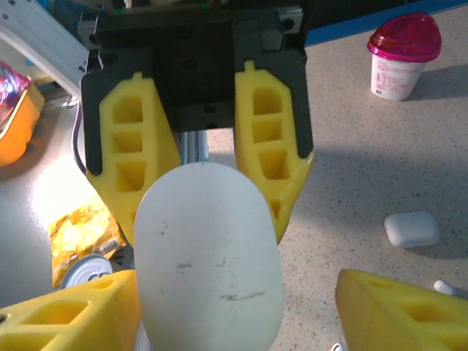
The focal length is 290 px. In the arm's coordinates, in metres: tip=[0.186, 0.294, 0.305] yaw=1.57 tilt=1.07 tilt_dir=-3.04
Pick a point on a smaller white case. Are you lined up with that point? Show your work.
Smaller white case: at (412, 229)
Going straight down, the gripper lands at: (239, 284)
Gap right in the picture ≈ 0.167 m
Gap up in the picture ≈ 0.120 m
Picture right, in the arm's axes = (cos(yaw), sin(yaw)) = (cos(1.57), sin(1.57)) = (0.001, 1.000)
Picture up, in the arm's axes = (-sin(yaw), cos(yaw)) = (-1.000, 0.001)
Move = gap right * picture right + gap up * picture up = 0.167 * (0.001, 1.000) + 0.120 * (-1.000, 0.001) = (-0.120, 0.167) m
Goal = tip + move = (0.186, 0.294) + (-0.120, 0.167) = (0.066, 0.461) m
Length of the move = sqrt((-0.120)^2 + 0.167^2) = 0.206 m
Lined up (within 0.02 m)? 0.206 >= 0.02, so no
